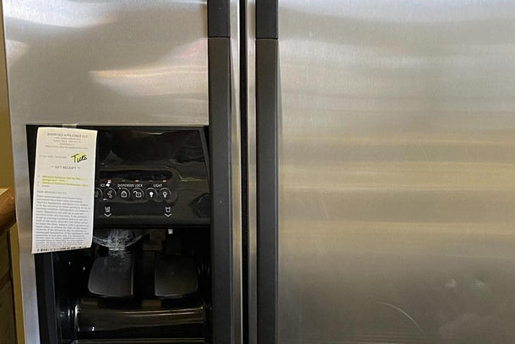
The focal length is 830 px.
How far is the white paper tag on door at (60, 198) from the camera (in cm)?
129.0
